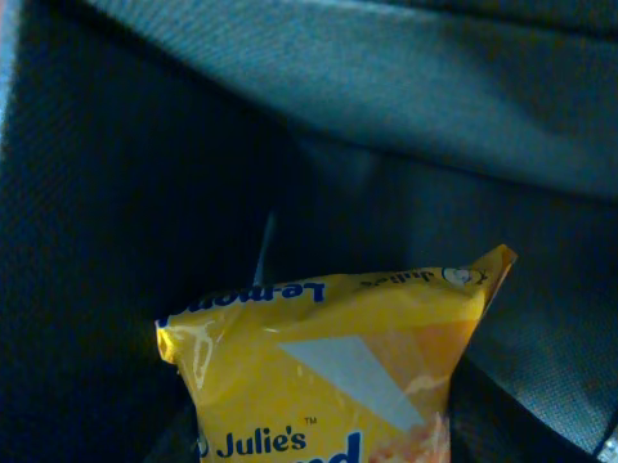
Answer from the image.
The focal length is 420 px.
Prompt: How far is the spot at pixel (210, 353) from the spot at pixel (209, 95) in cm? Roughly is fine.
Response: roughly 4 centimeters

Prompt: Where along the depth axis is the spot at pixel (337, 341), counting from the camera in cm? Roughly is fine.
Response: The camera is 7 centimeters from the spot at pixel (337, 341).

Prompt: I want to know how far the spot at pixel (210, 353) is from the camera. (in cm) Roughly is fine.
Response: Around 7 centimeters.

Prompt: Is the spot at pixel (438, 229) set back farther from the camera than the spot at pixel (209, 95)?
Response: yes

